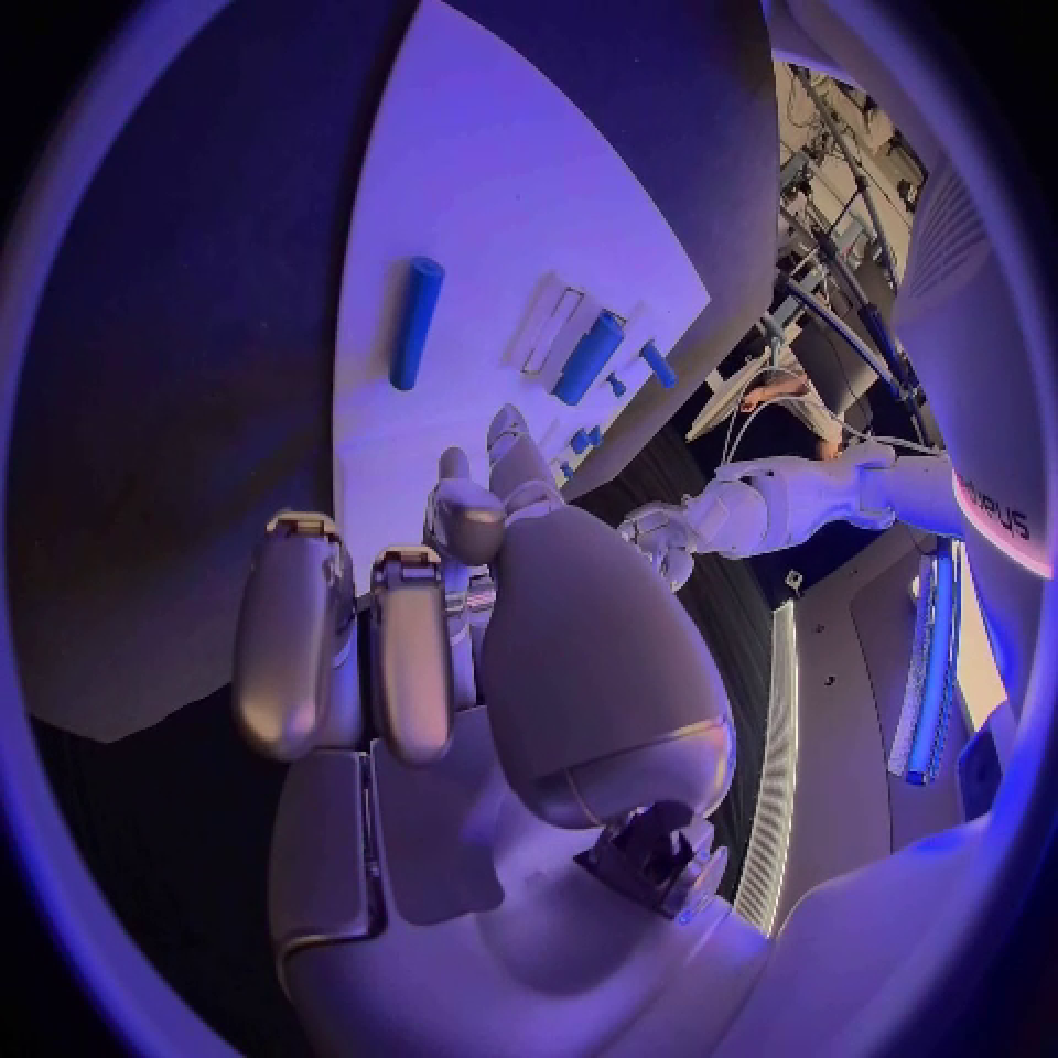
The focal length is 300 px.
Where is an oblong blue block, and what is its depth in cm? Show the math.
Location: (589, 353)
Endpoints: (560, 400), (617, 316)
Apparent size = sqrt((617 - 560)^2 + (400 - 316)^2) = 102 px
True size ≈ 6.4 cm
Depth = focal length * true size / apparent size = 300 * 6.4 / 102 = 18.8 cm
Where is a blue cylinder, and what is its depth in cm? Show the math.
Location: (415, 320)
Endpoints: (397, 390), (429, 261)
Apparent size = sqrt((429 - 397)^2 + (390 - 261)^2) = 133 px
True size ≈ 4.9 cm
Depth = focal length * true size / apparent size = 300 * 4.9 / 133 = 11.1 cm
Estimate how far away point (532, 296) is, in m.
0.150
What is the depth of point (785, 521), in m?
0.314
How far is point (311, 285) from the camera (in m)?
0.080
